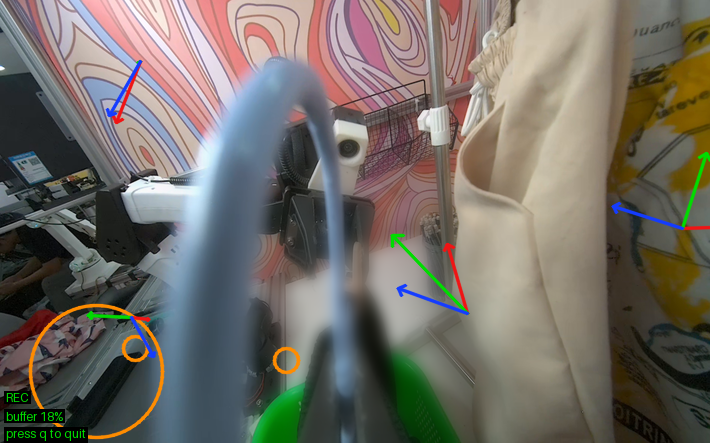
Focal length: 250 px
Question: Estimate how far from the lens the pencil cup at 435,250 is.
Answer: ~560 millimetres

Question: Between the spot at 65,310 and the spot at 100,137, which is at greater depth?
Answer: The spot at 65,310

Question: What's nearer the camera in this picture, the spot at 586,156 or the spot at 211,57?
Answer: The spot at 586,156

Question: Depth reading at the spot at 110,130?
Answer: ~571 millimetres

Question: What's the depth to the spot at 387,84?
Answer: ~702 millimetres

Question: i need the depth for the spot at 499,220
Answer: ~135 millimetres

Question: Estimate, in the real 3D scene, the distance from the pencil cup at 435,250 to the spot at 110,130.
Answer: ~792 millimetres

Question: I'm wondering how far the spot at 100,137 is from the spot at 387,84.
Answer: ~720 millimetres

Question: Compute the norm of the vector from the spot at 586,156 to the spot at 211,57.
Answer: ~713 millimetres

